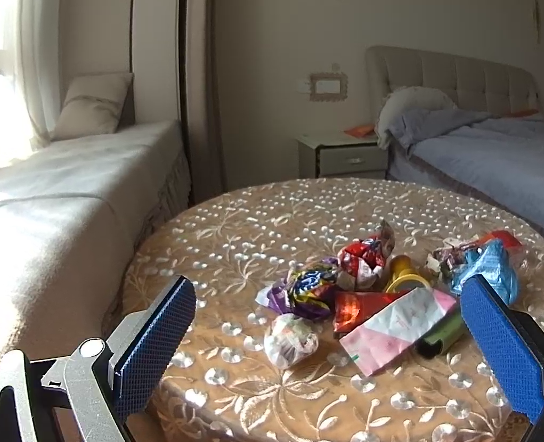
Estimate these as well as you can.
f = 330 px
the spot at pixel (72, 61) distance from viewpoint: 54.3 inches
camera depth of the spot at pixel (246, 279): 18.3 inches
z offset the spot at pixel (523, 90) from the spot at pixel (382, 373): 73.4 inches
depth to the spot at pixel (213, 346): 13.5 inches
